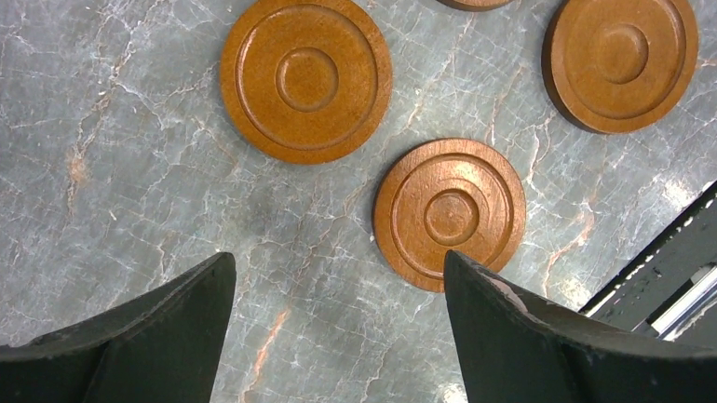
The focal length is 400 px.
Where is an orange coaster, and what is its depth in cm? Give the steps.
Pixel: (304, 57)
Edges: (221, 75), (391, 75)
Apparent size = 391 − 221 = 170 px
Real size ≈ 10.7 cm
Distance = focal length × real size / apparent size = 400 × 10.7 / 170 = 25.2 cm
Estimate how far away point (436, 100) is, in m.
0.277
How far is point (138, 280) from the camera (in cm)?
27.4
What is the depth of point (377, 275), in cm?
29.2
